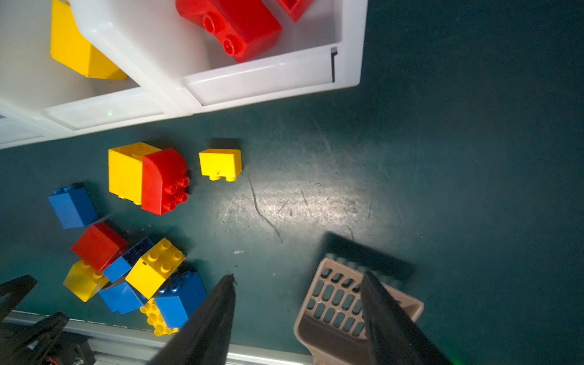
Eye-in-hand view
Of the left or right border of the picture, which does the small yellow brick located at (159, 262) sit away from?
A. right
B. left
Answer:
A.
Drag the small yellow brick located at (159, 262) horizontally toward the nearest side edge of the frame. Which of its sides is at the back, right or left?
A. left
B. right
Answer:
B.
